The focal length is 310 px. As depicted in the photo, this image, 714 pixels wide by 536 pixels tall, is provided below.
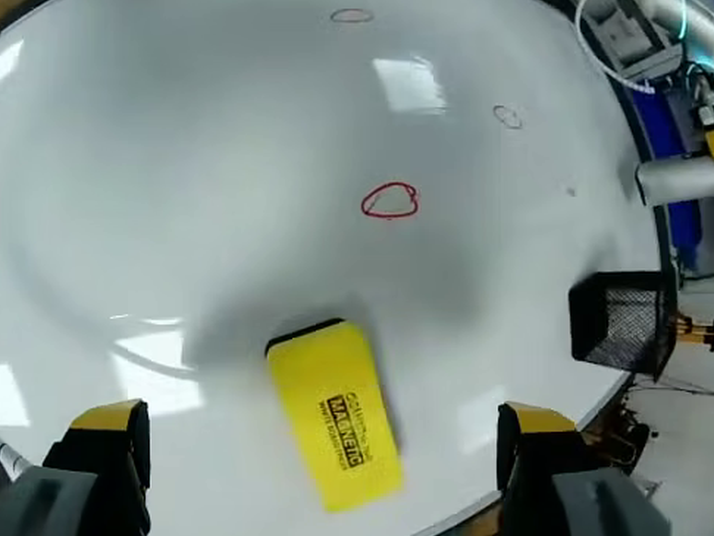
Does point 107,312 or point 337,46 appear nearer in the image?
point 107,312

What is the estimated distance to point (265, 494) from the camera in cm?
15.0

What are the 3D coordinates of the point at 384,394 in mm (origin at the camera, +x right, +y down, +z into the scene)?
(18, 76, 175)

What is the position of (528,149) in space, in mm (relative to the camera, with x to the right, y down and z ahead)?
(153, -104, 228)

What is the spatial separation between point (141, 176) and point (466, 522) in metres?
0.370

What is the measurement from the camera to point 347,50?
0.182 metres

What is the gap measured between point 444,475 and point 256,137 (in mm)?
263

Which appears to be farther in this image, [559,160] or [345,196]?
[559,160]

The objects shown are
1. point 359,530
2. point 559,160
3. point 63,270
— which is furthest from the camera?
point 559,160

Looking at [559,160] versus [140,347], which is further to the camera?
[559,160]

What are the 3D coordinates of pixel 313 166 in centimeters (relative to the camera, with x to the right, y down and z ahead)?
(-2.4, -5.8, 17.0)

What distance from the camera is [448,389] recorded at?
190 millimetres

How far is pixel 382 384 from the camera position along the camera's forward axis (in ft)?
0.575

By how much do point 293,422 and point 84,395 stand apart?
5.17 inches

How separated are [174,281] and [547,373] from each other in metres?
0.289

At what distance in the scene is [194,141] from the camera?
0.149 metres

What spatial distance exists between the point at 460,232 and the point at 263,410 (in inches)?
6.45

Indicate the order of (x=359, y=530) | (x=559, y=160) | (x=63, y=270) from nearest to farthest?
(x=63, y=270), (x=359, y=530), (x=559, y=160)

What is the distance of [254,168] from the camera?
159mm

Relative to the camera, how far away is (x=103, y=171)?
0.426ft

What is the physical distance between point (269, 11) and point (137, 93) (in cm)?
11.5

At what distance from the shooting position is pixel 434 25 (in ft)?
0.688

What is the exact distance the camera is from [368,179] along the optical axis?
0.179 m
